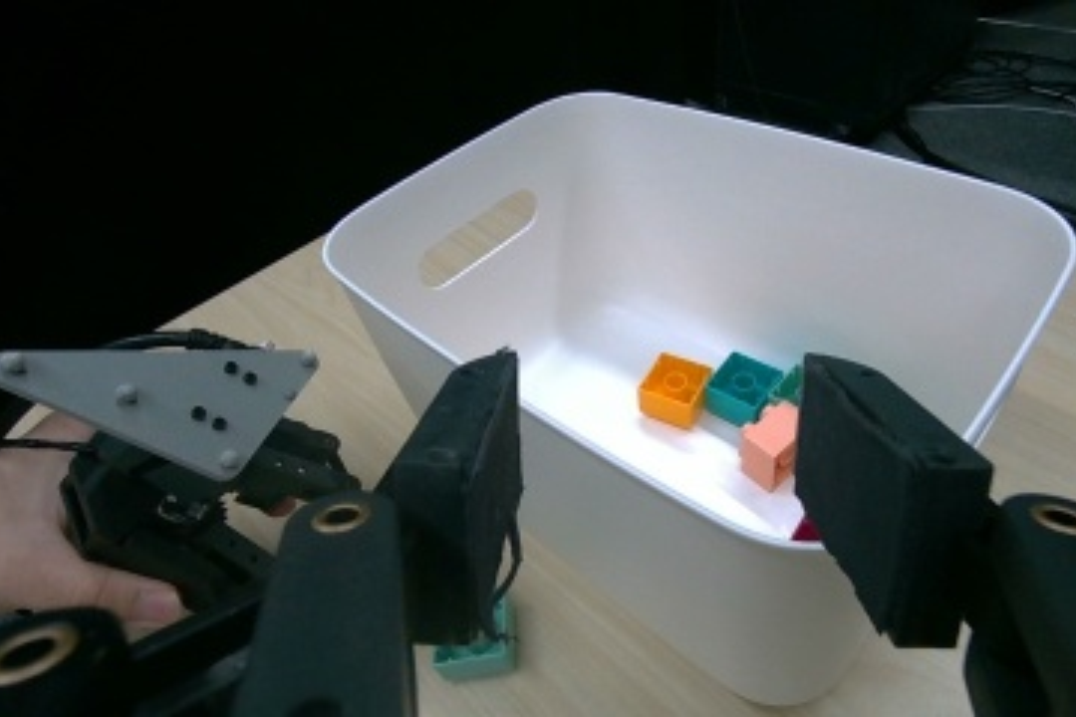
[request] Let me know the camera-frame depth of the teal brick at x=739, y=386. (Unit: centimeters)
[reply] 35.7 cm
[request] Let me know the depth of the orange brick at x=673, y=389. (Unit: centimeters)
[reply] 35.5 cm
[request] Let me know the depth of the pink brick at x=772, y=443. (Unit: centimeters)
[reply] 31.0 cm
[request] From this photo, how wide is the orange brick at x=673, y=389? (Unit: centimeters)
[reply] 3.6 cm
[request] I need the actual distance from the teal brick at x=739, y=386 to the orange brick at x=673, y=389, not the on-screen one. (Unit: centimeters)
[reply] 3.6 cm
